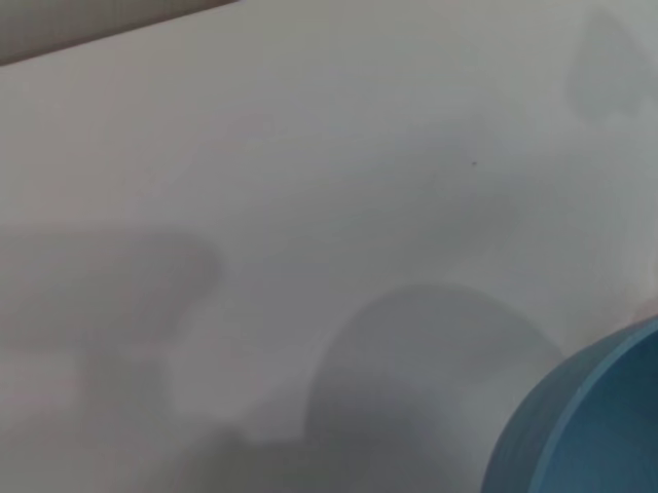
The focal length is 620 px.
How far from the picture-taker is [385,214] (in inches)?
12.07

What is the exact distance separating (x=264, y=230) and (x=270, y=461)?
10.0 cm

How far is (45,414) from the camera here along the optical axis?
0.759ft

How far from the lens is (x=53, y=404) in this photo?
9.19 inches

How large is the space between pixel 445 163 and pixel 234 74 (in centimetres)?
11.8

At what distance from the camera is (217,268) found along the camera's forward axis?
27.1 cm

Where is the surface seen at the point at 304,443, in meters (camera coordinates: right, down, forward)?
(-0.007, 0.078, 0.251)

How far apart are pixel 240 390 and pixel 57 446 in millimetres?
69

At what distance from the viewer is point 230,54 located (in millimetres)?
323

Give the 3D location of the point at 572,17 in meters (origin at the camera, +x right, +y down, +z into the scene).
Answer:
(0.162, -0.150, 0.409)

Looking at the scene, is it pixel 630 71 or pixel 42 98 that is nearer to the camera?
pixel 42 98

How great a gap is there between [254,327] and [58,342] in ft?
0.250

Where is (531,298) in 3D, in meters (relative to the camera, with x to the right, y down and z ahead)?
(0.103, 0.024, 0.309)

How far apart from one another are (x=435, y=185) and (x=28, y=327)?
19.9 cm

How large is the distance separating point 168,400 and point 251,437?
0.035 metres

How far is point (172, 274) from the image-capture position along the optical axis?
26.5 centimetres

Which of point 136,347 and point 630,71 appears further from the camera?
point 630,71

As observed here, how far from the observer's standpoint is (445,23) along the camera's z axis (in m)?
0.376

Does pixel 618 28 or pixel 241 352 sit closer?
pixel 241 352

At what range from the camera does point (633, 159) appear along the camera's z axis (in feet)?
1.210

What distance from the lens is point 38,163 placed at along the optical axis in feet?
0.888
